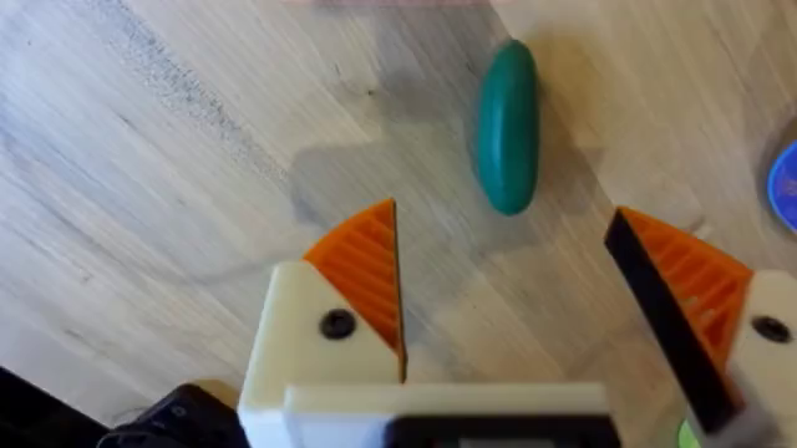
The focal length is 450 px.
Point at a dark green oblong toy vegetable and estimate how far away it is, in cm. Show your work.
Pixel: (509, 127)
Edge pixels: (507, 40), (507, 214)
Size in the image = 214 - 40 = 174 px
True size ~ 9.0 cm
Distance = focal length * true size / size in the image = 450 * 9.0 / 174 = 23.3 cm
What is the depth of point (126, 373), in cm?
28.4
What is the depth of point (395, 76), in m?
0.246
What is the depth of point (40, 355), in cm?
27.4
